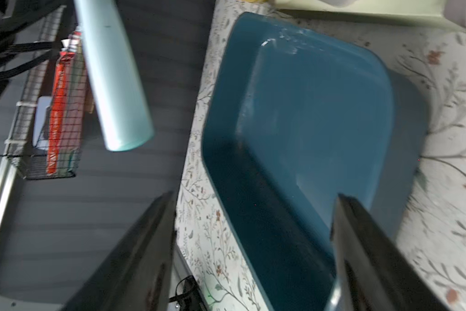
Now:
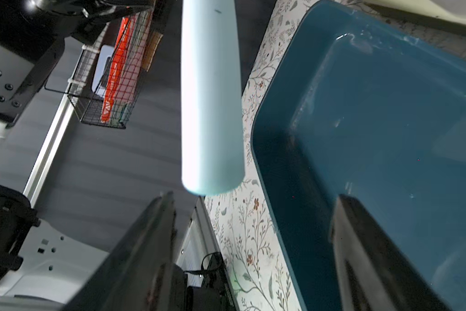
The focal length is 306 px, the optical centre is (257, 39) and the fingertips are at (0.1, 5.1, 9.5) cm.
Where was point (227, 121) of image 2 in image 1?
[129, 98]
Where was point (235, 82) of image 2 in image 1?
[129, 72]
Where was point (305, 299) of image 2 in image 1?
[263, 284]
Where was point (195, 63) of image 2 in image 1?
[97, 67]
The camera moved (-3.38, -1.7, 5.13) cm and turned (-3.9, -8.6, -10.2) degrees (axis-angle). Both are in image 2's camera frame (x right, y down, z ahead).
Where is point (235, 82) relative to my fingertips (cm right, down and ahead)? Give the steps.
In image 1: (129, 72)
Lens distortion: small
Corrected for the turn = (129, 72) rotated by (3.9, 8.6, 10.2) degrees = (178, 32)
Disparity in x = 178 - 235 = -57 px
Pixels from centre = 178 - 257 = -79 px
Depth = (focal length * move right - pixels from centre * move ahead) / disparity = (306 * (-3.38) - (-79) * 5.13) / (-57) = (-1034.28 - (-405.27)) / (-57) = -629.01 / (-57) = 11.0 cm
Right of the camera = (x - centre x) * depth / focal length = (235 - 257) * 11.0 / 306 = -0.8 cm
Down from the camera = (y - centre y) * depth / focal length = (82 - 39) * 11.0 / 306 = 1.5 cm
Offset = (right, down, depth) - fingertips = (-0.8, 1.5, 11.0) - (0.1, 5.1, 9.5) = (-0.9, -3.6, 1.5) cm
Between the fingers? no
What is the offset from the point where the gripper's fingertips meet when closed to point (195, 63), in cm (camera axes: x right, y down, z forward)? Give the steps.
In image 1: (97, 67)
Lens distortion: small
Corrected for the turn = (97, 67) rotated by (3.9, 8.6, 10.2) degrees = (151, 22)
Disparity in x = 151 - 195 = -44 px
Pixels from centre = 151 - 257 = -106 px
Depth = (focal length * move right - pixels from centre * move ahead) / disparity = (306 * (-3.38) - (-106) * 5.13) / (-44) = (-1034.28 - (-543.78)) / (-44) = -490.5 / (-44) = 11.1 cm
Right of the camera = (x - centre x) * depth / focal length = (195 - 257) * 11.1 / 306 = -2.2 cm
Down from the camera = (y - centre y) * depth / focal length = (63 - 39) * 11.1 / 306 = 0.9 cm
Offset = (right, down, depth) - fingertips = (-2.2, 0.9, 11.1) - (0.1, 5.1, 9.5) = (-2.3, -4.2, 1.6) cm
Between the fingers? no
